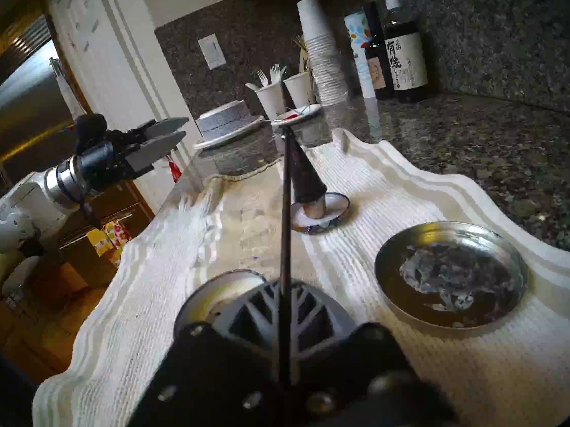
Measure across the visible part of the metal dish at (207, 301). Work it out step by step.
Real span ≈ 5.4 cm
Edges: (173, 329), (251, 270)
Apparent span = √((251 - 173)² + (329 - 270)²) = 98 px
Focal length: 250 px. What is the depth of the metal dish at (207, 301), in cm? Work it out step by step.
Distance = focal length · real span / apparent span = 250 · 5.4 / 98 = 13.8 cm
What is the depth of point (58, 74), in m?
1.26
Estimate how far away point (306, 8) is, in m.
0.60
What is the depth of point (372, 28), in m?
0.50
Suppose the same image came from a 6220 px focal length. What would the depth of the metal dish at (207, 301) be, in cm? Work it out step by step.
Distance = focal length · real span / apparent span = 6220 · 5.4 / 98 = 342.7 cm
